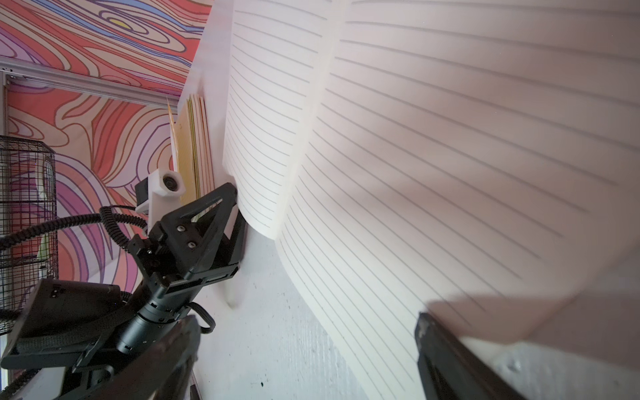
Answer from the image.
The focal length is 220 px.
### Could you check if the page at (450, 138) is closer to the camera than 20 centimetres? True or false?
True

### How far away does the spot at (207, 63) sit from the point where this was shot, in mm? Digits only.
410

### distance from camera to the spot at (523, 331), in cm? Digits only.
7.3

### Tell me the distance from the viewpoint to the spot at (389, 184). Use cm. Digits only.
10.8

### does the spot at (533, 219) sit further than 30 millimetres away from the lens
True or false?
True

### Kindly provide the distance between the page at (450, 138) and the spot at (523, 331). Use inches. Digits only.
2.6

